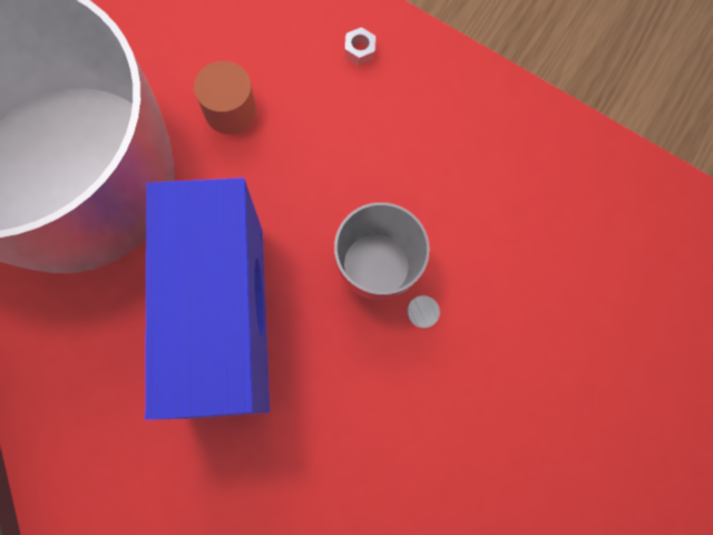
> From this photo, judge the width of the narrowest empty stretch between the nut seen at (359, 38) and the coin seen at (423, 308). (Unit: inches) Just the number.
6.3
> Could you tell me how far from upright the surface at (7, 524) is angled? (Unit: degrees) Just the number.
0
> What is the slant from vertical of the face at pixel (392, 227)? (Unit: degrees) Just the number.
11
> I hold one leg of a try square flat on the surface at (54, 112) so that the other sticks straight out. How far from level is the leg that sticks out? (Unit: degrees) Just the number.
90
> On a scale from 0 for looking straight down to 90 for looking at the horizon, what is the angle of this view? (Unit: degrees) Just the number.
14
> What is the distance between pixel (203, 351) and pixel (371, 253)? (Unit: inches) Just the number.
5.3
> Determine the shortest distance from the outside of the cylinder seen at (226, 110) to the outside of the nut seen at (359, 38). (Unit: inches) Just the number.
2.7
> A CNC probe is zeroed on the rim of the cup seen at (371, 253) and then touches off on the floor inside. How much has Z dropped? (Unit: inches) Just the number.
1.6
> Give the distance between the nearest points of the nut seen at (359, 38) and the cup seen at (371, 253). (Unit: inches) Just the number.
4.4
